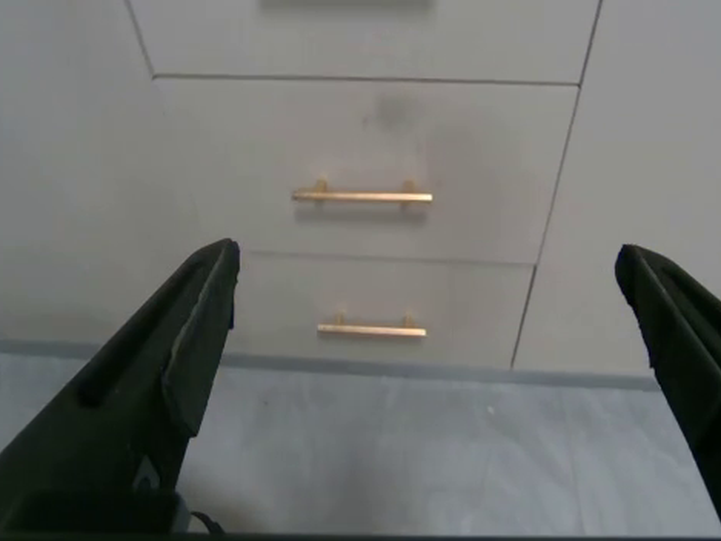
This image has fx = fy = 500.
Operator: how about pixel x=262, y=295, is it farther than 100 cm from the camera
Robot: No.
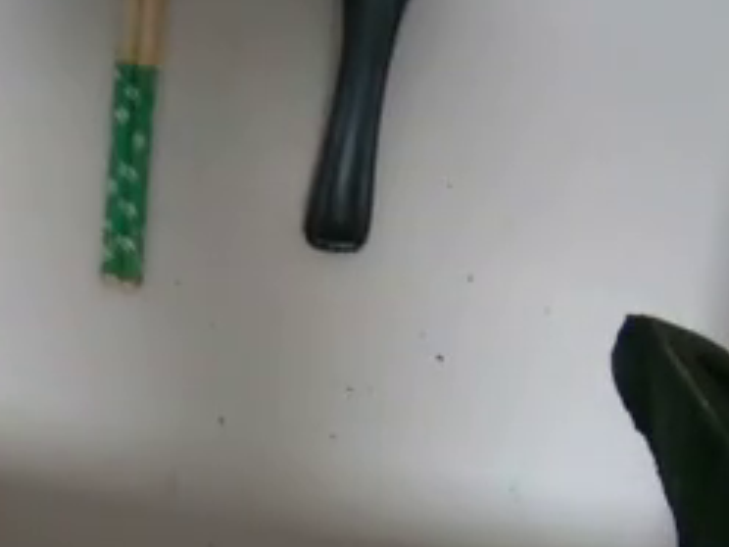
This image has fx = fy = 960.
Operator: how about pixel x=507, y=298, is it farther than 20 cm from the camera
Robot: Yes.
